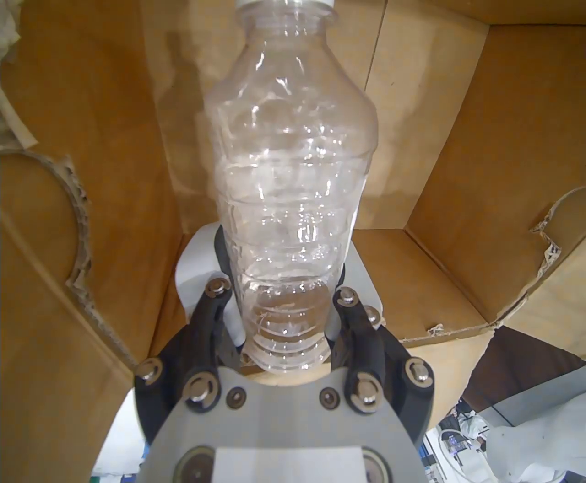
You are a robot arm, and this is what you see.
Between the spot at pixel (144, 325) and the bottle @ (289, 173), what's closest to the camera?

the bottle @ (289, 173)

